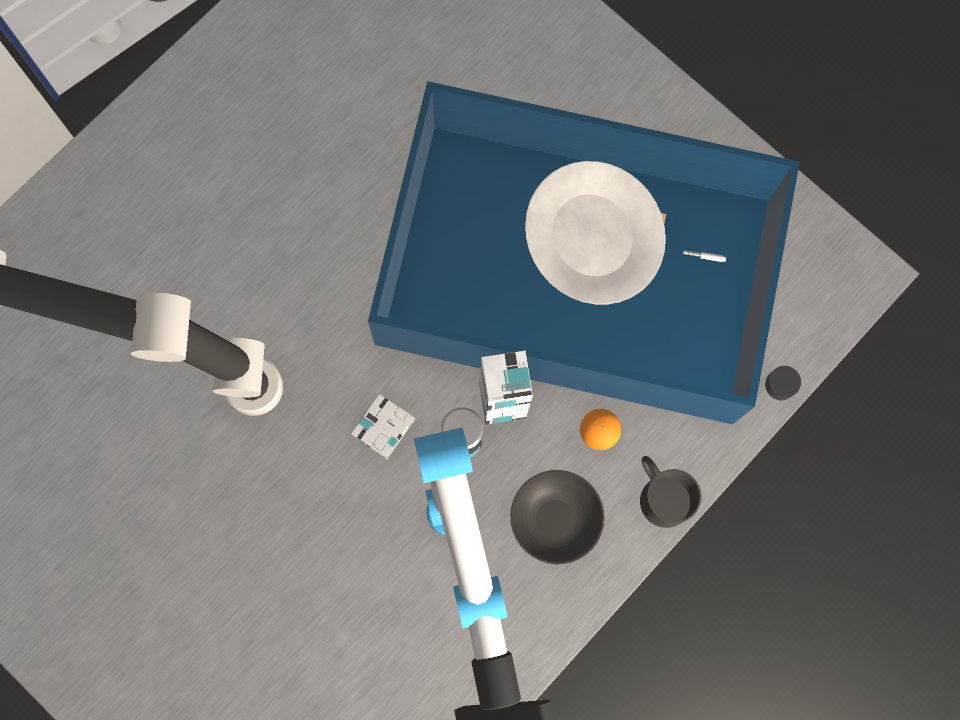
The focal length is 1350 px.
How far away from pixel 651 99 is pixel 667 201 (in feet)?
0.609

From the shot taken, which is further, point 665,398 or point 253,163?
point 253,163

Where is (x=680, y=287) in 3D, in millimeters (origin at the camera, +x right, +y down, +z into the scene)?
(334, -121, 2248)

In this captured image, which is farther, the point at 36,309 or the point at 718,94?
the point at 718,94

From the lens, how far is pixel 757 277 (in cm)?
221.2

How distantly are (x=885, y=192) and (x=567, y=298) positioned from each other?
121.9cm

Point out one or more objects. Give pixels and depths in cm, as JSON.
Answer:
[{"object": "cap", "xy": [783, 383], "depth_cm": 218.9}, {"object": "bowl", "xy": [557, 517], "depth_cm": 216.5}]

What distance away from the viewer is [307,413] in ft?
7.211

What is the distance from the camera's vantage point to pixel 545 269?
214.6 cm

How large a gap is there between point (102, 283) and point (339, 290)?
1.286 ft

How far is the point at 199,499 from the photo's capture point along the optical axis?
2167 millimetres

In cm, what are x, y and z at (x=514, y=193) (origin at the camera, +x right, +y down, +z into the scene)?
(5.8, -28.1, 227.7)

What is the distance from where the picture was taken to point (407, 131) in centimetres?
230.0

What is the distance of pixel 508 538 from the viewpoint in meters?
2.161

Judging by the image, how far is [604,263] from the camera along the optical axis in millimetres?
2189

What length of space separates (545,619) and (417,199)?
0.724m

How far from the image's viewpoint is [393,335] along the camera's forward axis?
83.37 inches
